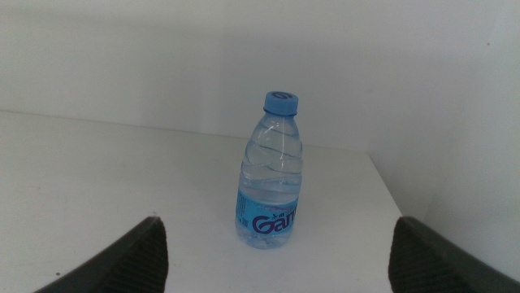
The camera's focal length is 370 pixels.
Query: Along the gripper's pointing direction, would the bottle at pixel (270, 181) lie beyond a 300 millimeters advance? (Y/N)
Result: N
